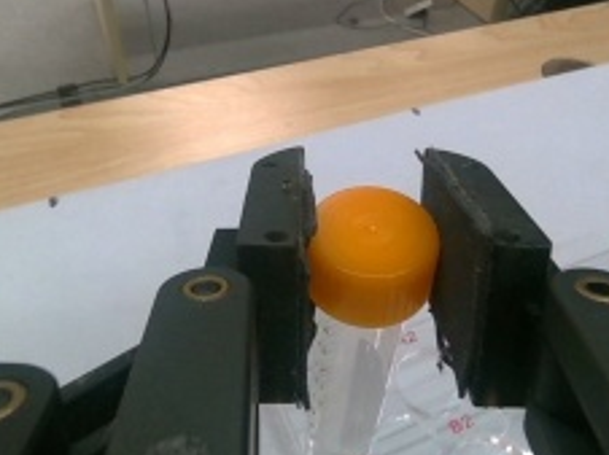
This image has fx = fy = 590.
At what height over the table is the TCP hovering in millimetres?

Roughly 114 mm

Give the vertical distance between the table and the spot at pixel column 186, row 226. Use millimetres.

Roughly 0 mm

